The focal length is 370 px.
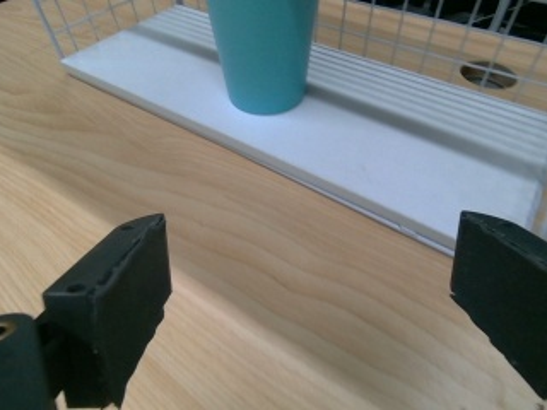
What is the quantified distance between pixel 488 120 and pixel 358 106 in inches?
4.01

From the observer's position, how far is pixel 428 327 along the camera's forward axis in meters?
0.196

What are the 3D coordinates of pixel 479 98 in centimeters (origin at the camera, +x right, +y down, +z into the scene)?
(17.3, -9.0, 30.7)

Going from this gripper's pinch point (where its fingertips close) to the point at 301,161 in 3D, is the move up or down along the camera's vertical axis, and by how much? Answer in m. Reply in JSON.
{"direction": "up", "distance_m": 0.037}

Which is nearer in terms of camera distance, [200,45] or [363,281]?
[363,281]

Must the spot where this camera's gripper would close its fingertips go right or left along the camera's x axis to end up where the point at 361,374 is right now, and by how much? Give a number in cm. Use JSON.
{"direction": "right", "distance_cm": 3.3}

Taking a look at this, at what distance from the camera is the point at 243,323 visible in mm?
199

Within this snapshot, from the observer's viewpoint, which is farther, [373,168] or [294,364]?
[373,168]

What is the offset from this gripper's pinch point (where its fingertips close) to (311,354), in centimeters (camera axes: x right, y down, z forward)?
(0.9, 7.0, 7.7)

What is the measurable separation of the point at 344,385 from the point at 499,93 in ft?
0.976

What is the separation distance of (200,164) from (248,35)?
0.319ft

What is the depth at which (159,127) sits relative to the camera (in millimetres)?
310

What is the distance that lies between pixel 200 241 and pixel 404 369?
13.6 cm

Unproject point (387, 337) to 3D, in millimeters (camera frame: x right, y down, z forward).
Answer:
(60, 69, 193)

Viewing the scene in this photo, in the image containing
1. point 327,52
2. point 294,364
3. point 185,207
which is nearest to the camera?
point 294,364

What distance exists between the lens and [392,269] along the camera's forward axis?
219mm

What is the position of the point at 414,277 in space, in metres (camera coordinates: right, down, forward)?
(0.082, 0.042, 0.215)

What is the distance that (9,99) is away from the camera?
346 millimetres

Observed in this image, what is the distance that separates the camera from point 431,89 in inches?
12.40

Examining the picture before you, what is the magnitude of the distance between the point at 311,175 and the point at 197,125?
103mm

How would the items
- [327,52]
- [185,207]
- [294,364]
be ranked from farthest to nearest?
[327,52] > [185,207] > [294,364]

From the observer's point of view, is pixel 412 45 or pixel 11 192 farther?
pixel 412 45

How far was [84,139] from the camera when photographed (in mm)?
304

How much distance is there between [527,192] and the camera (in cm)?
24.3

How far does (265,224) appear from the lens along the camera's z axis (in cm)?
24.2

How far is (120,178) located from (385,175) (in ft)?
0.622

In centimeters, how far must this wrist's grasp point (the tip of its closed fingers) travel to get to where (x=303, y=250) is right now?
11.9
